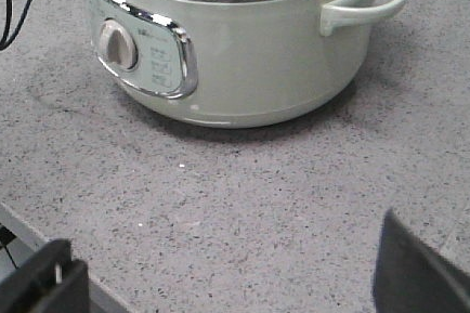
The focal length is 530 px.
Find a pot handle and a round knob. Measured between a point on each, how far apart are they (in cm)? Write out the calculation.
Pot handle: pixel (335, 15), depth ≈ 36.6 cm
Round knob: pixel (116, 42), depth ≈ 39.4 cm
Offset in the image plane ≈ 15.6 cm
Depth offset = 39.4 - 36.6 = 2.8 cm
Straight-line distance = √(offset in the image plane² + depth offset²) = √(15.6² + 2.8²) = 15.8 cm
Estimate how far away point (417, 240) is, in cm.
10.5
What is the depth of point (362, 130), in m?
0.451
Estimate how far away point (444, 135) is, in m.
0.444
